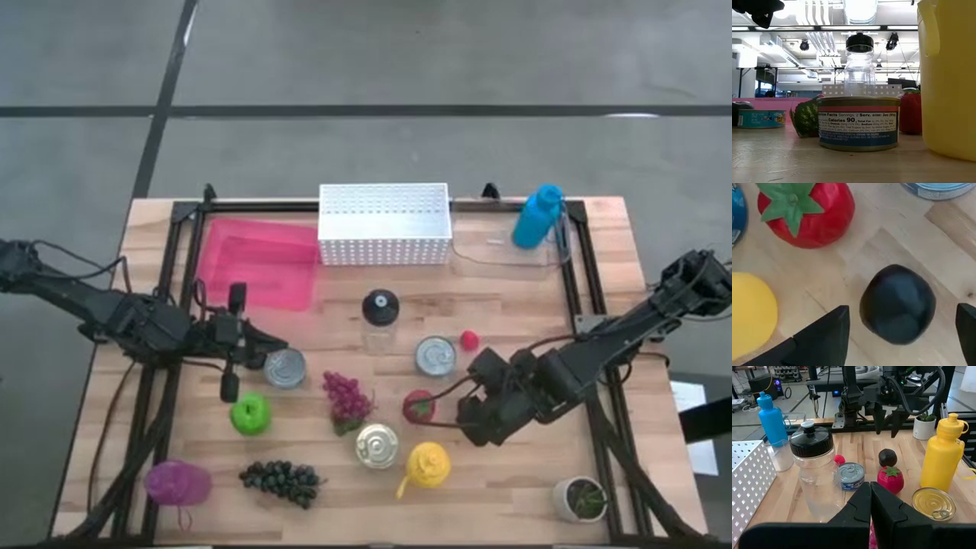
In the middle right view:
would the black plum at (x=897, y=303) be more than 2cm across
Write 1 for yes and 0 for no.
1
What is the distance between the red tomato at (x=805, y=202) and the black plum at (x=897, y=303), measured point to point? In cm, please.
8.8cm
